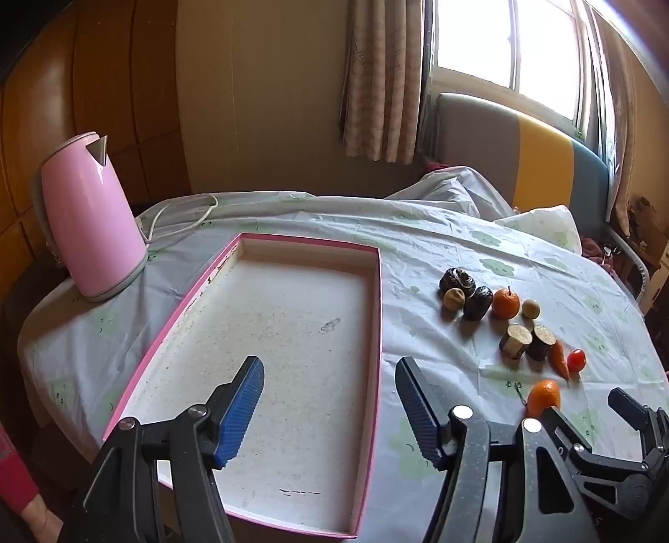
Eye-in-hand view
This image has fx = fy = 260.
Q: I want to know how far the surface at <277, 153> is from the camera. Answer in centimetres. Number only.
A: 125.8
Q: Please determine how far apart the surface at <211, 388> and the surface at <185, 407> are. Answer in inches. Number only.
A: 1.2
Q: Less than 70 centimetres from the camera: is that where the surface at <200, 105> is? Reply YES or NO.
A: NO
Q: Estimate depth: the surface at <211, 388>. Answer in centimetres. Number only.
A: 19.3
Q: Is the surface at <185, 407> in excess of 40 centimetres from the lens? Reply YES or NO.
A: NO
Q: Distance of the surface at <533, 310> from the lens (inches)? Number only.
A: 9.9
